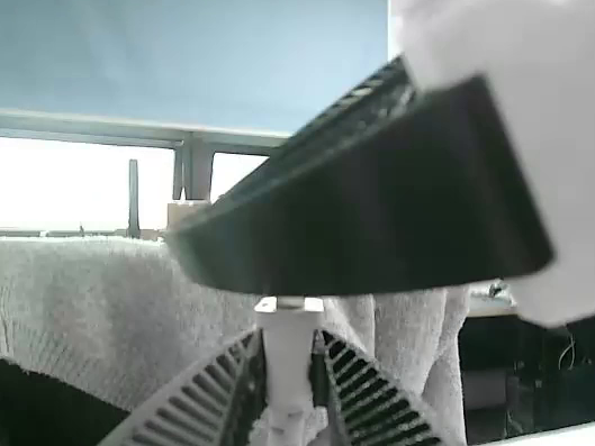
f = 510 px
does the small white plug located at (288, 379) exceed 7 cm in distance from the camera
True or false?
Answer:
True
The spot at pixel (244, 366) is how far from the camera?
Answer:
Roughly 10.9 cm from the viewpoint.
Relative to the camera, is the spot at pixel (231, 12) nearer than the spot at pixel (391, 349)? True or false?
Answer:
False
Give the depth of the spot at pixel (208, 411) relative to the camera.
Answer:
About 9.4 cm from the camera.
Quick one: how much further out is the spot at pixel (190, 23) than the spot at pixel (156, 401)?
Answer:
I'd say 131.6 cm.
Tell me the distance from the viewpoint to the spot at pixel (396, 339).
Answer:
Estimated at 45.6 cm.
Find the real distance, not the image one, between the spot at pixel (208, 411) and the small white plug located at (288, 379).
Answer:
roughly 2.9 cm
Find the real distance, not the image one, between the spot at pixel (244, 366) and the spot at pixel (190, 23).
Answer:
Somewhere around 145.3 cm.
